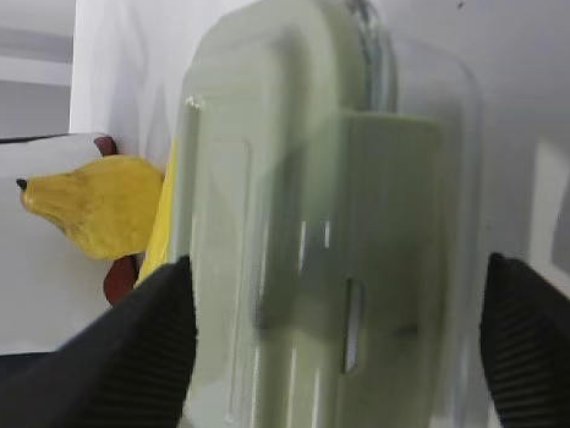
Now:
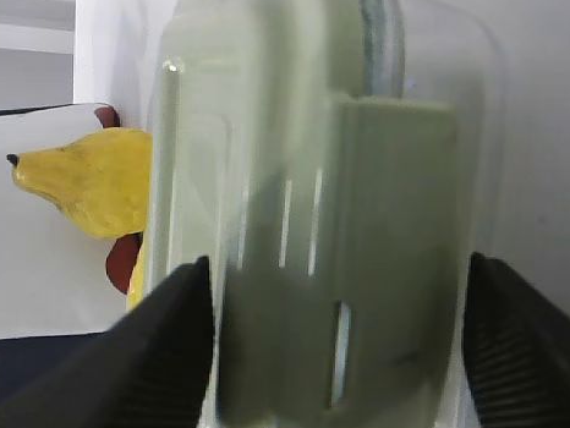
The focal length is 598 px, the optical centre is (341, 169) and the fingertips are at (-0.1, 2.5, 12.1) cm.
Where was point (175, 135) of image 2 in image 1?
[197, 160]
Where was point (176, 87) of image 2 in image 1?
[198, 121]
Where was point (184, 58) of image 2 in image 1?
[204, 95]
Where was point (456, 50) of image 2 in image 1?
[438, 84]
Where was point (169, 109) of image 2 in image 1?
[191, 139]
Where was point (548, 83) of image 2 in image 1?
[512, 111]
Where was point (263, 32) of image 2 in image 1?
[280, 68]
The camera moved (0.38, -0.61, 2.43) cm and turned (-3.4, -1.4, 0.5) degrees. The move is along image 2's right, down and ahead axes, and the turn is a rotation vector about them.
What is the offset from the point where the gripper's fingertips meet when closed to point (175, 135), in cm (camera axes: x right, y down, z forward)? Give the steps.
In image 1: (197, 160)
Lens distortion: small
Without the rotation = (197, 160) rotated by (3.4, 1.4, -0.5) degrees = (212, 126)
Shift in x = 212 - 175 = 37 px
Pixels from centre = 212 - 341 = -129 px
Depth = (focal length · move right - pixels from centre · move ahead) / shift = (598 · 0.38 - (-129) · 2.43) / 37 = (227.24 - (-313.47)) / 37 = 540.71 / 37 = 14.6 cm
Right of the camera = (x - centre x) · depth / focal length = (175 - 341) · 14.6 / 598 = -4.1 cm
Down from the camera = (y - centre y) · depth / focal length = (135 - 169) · 14.6 / 598 = -0.8 cm
Offset = (right, down, depth) - fingertips = (-4.1, -0.8, 14.6) - (-0.1, 2.5, 12.1) = (-4.0, -3.3, 2.5) cm
Between the fingers? no
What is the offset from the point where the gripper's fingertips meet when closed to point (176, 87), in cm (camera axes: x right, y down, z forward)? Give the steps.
In image 1: (198, 121)
Lens distortion: small
Without the rotation = (198, 121) rotated by (3.4, 1.4, -0.5) degrees = (212, 87)
Shift in x = 212 - 176 = 36 px
Pixels from centre = 212 - 341 = -129 px
Depth = (focal length · move right - pixels from centre · move ahead) / shift = (598 · 0.38 - (-129) · 2.43) / 36 = (227.24 - (-313.47)) / 36 = 540.71 / 36 = 15.0 cm
Right of the camera = (x - centre x) · depth / focal length = (176 - 341) · 15.0 / 598 = -4.1 cm
Down from the camera = (y - centre y) · depth / focal length = (87 - 169) · 15.0 / 598 = -2.1 cm
Offset = (right, down, depth) - fingertips = (-4.1, -2.1, 15.0) - (-0.1, 2.5, 12.1) = (-4.0, -4.6, 2.9) cm
Between the fingers? no
